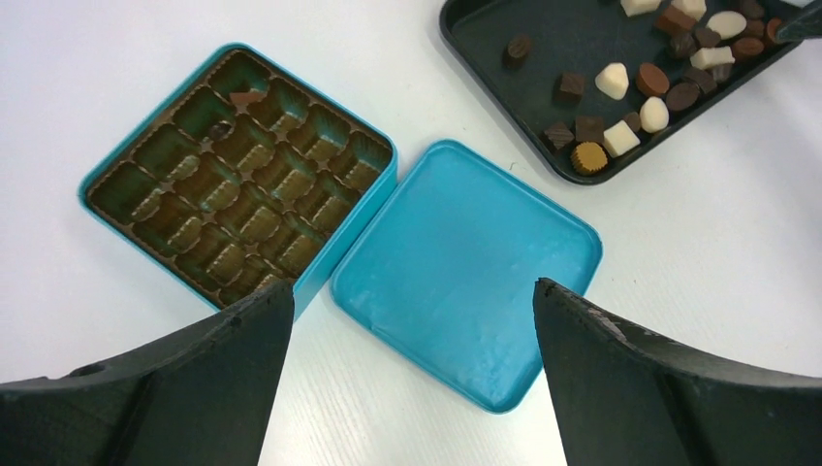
Estimate the left/right move needed to align the gripper with the black tray seen at 584,34.
A) right: 182 mm B) left: 182 mm
A)
Estimate the left/right move needed to align the gripper with the chocolate seen at 683,94.
A) left: 267 mm B) right: 267 mm
B)
What's the forward offset of the chocolate seen at 683,94 from the fingertips along the tool axis?
A) 140 mm B) 285 mm
B)
How much more must the gripper move forward for its fingers to be level with the black tray seen at 584,34?
A) 365 mm B) 1185 mm C) 658 mm D) 203 mm
A)
